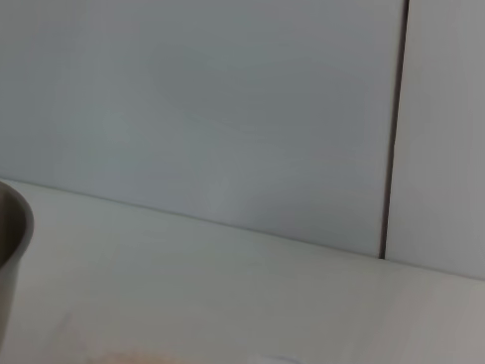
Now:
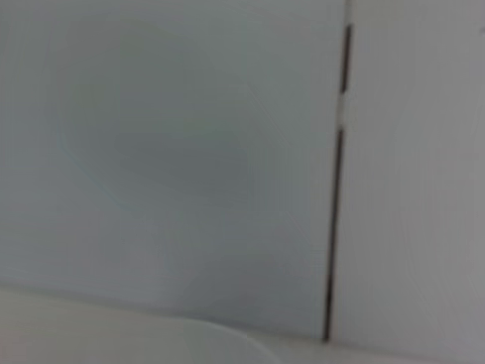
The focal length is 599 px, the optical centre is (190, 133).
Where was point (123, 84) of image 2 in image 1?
[196, 19]
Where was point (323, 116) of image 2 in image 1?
[382, 40]
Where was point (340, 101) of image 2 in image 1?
[399, 25]
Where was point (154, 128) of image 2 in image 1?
[224, 58]
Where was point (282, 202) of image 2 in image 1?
[343, 125]
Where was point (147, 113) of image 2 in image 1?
[218, 44]
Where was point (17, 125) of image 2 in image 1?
[108, 59]
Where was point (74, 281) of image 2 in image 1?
[162, 196]
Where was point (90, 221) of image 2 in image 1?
[173, 144]
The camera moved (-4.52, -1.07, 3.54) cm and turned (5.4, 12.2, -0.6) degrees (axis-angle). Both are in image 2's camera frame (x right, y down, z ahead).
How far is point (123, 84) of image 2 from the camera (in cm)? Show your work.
In image 1: (196, 19)
Lens distortion: small
Corrected for the turn = (196, 19) rotated by (-5.4, -12.2, 0.6) degrees = (68, 75)
Disparity in x = 68 - 123 = -55 px
Pixels from centre = 68 - 190 = -122 px
Depth = (focal length × move right - pixels from centre × move ahead) / disparity = (599 × (-4.52) - (-122) × 3.54) / (-55) = (-2707.48 - (-431.88)) / (-55) = -2275.6 / (-55) = 41.4 cm
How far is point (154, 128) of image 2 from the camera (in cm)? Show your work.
In image 1: (224, 58)
Lens distortion: small
Corrected for the turn = (224, 58) rotated by (-5.4, -12.2, 0.6) degrees = (96, 114)
Disparity in x = 96 - 154 = -58 px
Pixels from centre = 96 - 190 = -94 px
Depth = (focal length × move right - pixels from centre × move ahead) / disparity = (599 × (-4.52) - (-94) × 3.54) / (-58) = (-2707.48 - (-332.76)) / (-58) = -2374.72 / (-58) = 40.9 cm
